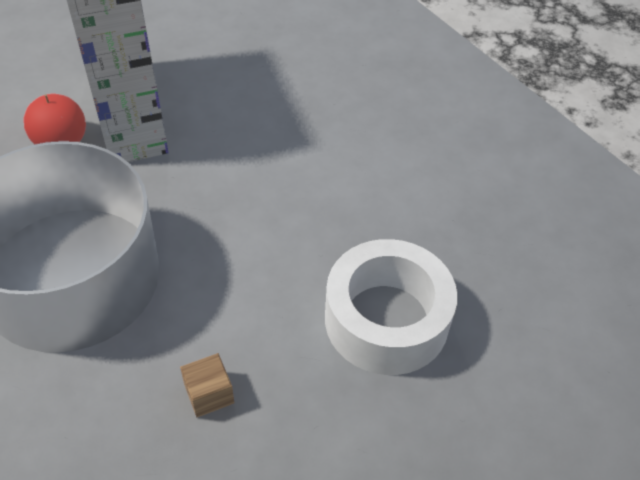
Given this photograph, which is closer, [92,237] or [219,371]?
[219,371]

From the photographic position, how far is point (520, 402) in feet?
2.155

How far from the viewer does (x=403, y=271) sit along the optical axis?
0.705 meters

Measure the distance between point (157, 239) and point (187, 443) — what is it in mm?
218

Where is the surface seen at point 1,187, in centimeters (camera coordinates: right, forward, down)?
(-29.5, 70.7, -4.9)

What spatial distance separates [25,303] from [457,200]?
1.422ft

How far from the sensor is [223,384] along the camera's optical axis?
622 mm

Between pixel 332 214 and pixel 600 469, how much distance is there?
34.3cm

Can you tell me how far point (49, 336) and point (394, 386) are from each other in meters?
0.299

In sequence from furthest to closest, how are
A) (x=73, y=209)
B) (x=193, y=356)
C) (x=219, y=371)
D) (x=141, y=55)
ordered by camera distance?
(x=73, y=209), (x=141, y=55), (x=193, y=356), (x=219, y=371)

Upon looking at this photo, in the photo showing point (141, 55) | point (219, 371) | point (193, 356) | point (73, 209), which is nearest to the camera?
point (219, 371)

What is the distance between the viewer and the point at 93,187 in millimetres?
744

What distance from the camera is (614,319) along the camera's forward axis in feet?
2.337

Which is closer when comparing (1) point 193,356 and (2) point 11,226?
(1) point 193,356

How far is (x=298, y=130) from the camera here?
33.76 inches

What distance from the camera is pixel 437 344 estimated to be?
0.659 meters

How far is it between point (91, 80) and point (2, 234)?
0.171 metres

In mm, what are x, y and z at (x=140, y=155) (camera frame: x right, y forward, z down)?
(-192, 817, -90)

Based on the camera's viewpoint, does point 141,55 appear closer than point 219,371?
No

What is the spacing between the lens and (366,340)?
2.085 feet

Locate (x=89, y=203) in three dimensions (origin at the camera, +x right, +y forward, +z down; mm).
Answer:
(-230, 763, -36)

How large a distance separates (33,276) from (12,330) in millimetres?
79

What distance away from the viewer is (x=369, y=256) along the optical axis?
690 mm
